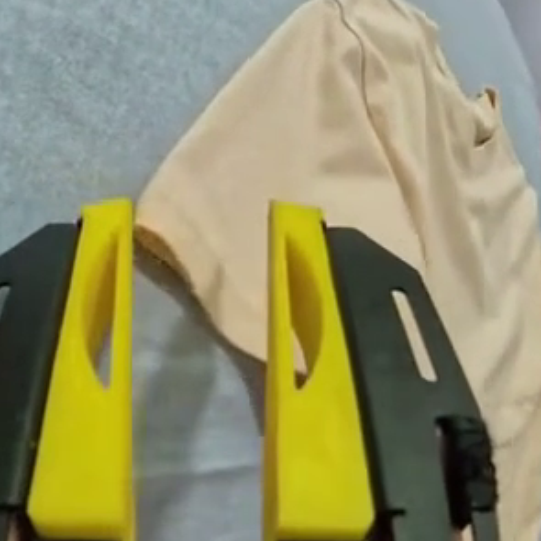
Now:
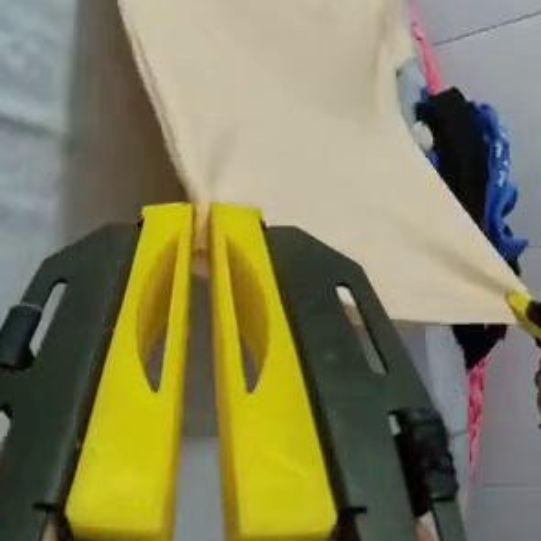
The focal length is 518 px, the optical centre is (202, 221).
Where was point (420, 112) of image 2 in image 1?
out of view
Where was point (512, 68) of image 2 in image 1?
out of view
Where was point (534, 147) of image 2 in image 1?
out of view
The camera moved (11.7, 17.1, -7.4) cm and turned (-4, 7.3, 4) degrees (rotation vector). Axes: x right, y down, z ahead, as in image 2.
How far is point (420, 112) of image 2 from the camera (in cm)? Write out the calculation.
In image 1: out of view, so can't triangulate
Depth by eye ≈ 102.0 cm
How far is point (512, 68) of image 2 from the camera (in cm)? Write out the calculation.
In image 1: out of view, so can't triangulate
Depth by eye ≈ 131.9 cm
